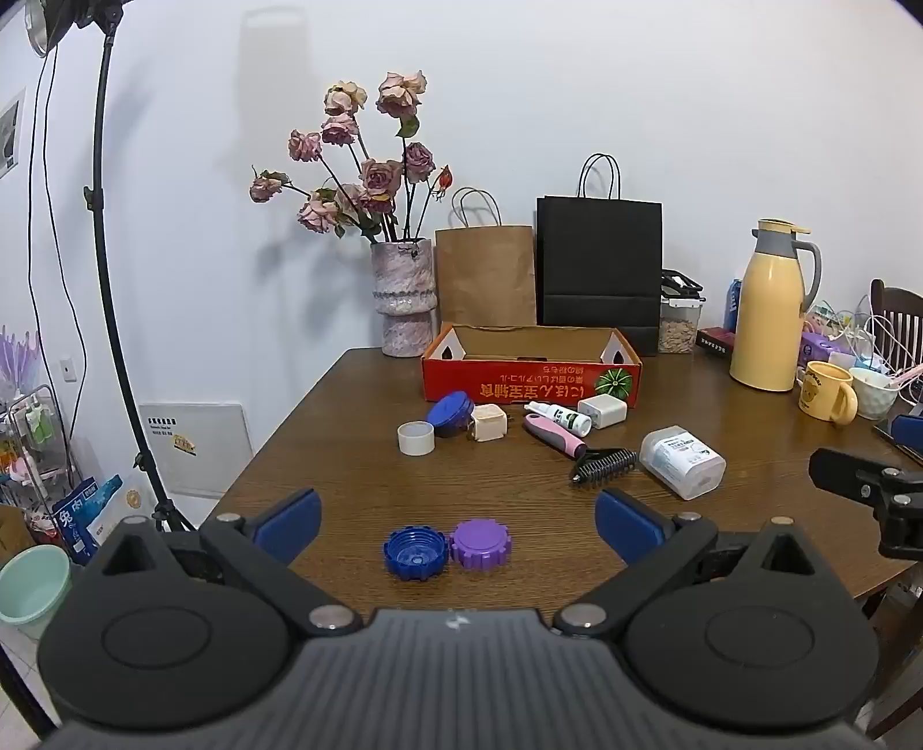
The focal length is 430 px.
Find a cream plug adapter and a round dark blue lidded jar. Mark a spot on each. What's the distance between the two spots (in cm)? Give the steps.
Cream plug adapter: pixel (489, 422), depth: about 52.6 cm
Round dark blue lidded jar: pixel (450, 413), depth: about 53.1 cm
Difference in the image plane: about 4.9 cm
Depth difference = 53.1 - 52.6 = 0.5 cm
Distance = sqrt(difference in the image plane^2 + depth difference^2) = sqrt(4.9^2 + 0.5^2) = 4.9 cm
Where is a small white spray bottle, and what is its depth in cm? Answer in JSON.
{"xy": [558, 416], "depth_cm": 54.2}
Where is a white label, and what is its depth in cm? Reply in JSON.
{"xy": [683, 461], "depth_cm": 38.8}
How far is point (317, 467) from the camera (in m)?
0.483
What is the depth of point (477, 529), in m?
0.354
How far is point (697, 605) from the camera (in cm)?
5.6
